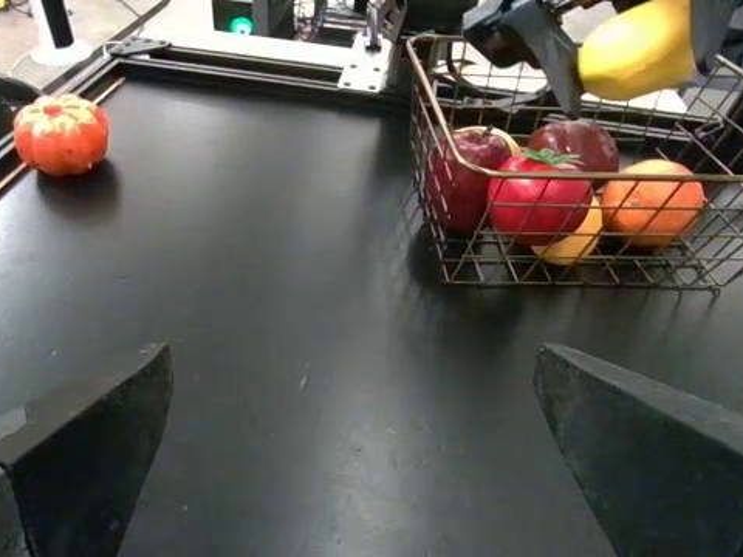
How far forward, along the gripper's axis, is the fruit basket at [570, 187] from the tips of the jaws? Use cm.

23.8 cm

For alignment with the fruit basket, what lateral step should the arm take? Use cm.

15.9 cm to the right

